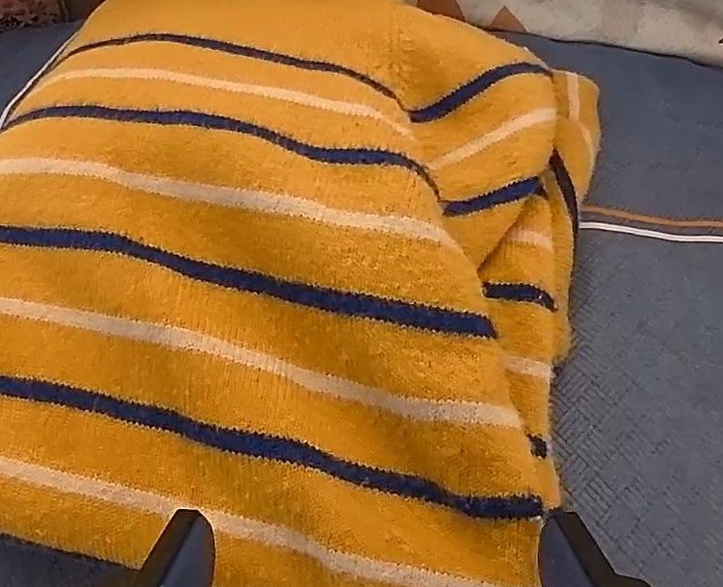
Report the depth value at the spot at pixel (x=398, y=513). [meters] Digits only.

0.126

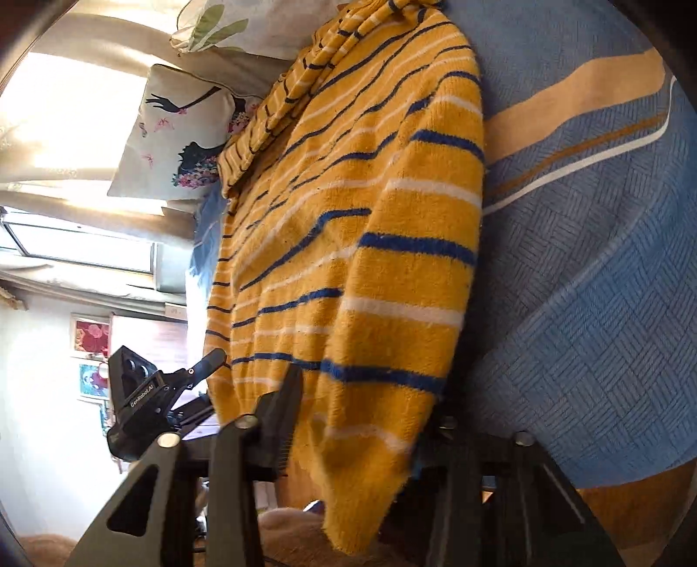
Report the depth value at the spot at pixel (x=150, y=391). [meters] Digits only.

0.162

